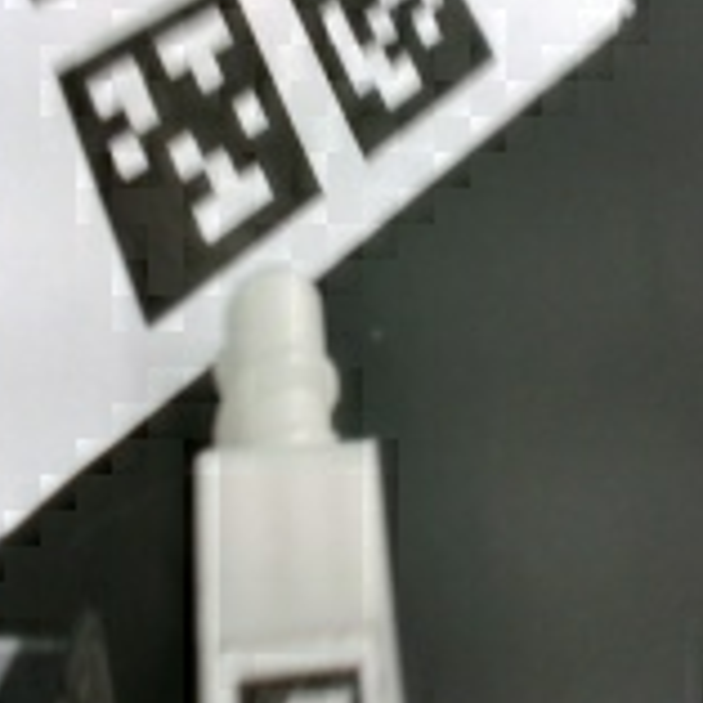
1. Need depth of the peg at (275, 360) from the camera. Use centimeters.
Its depth is about 13.0 centimeters.
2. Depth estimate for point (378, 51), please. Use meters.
0.194 meters.
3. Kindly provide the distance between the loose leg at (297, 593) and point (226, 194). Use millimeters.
76 millimeters or so.
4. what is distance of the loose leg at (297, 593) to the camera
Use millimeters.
About 113 millimeters from the camera.
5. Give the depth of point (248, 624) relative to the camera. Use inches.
The depth is 4.3 inches.
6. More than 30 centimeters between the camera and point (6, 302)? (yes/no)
No.
